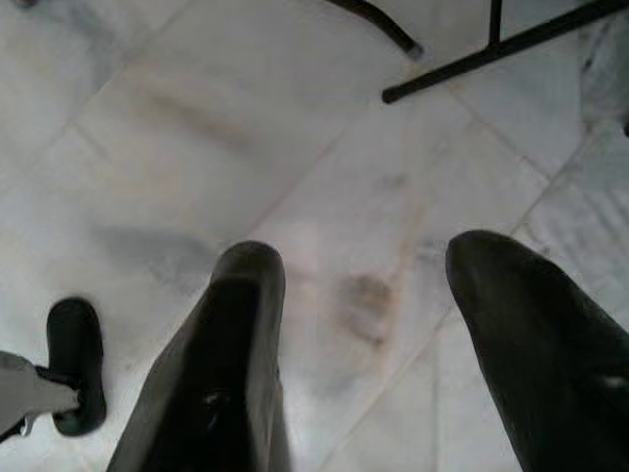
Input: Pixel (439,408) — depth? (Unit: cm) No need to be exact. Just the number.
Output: 65
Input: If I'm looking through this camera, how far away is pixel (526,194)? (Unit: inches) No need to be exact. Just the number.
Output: 27
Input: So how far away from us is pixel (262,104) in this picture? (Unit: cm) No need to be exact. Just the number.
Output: 66
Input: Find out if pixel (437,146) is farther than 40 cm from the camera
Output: yep
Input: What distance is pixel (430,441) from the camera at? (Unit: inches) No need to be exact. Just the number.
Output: 25
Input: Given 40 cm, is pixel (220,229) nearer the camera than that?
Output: nope
